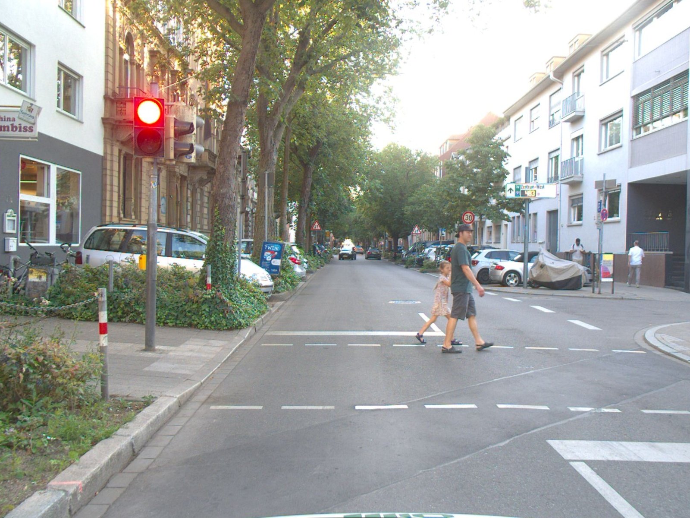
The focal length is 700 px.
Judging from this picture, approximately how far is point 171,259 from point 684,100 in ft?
62.0

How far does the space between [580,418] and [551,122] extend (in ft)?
120

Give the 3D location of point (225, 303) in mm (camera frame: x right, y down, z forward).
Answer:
(-2028, 714, 11877)

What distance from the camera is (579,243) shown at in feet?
96.7

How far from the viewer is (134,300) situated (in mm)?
11779

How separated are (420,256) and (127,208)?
2674 cm

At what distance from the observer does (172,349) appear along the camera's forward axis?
9626mm

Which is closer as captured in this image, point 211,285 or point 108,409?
point 108,409

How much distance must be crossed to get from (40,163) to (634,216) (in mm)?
22518

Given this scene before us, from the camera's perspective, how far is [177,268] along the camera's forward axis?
47.9 feet

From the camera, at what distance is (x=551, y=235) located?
39.9 meters

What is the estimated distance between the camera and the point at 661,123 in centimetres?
2616

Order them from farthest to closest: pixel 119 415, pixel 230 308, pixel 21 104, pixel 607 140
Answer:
pixel 607 140 > pixel 21 104 > pixel 230 308 > pixel 119 415

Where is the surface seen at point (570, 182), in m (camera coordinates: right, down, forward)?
(11.72, -3.77, 35.89)

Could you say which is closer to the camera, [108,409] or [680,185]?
[108,409]

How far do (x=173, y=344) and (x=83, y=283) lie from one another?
3233 millimetres

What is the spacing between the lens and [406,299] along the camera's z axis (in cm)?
1869

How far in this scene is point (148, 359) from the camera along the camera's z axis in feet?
28.8

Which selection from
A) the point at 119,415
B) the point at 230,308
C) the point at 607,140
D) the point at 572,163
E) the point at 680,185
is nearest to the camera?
the point at 119,415

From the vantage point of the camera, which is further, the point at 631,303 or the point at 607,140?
the point at 607,140

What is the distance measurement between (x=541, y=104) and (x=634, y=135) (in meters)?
14.1

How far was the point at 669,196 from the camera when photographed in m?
28.7

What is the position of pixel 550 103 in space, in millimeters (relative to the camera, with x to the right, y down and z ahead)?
(12039, -8642, 40408)
